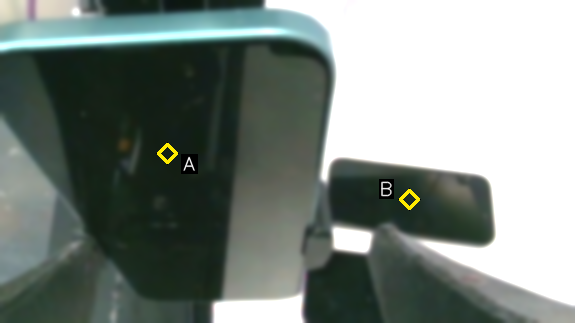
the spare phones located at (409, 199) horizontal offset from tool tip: Right 16 cm
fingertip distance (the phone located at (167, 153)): 4 cm
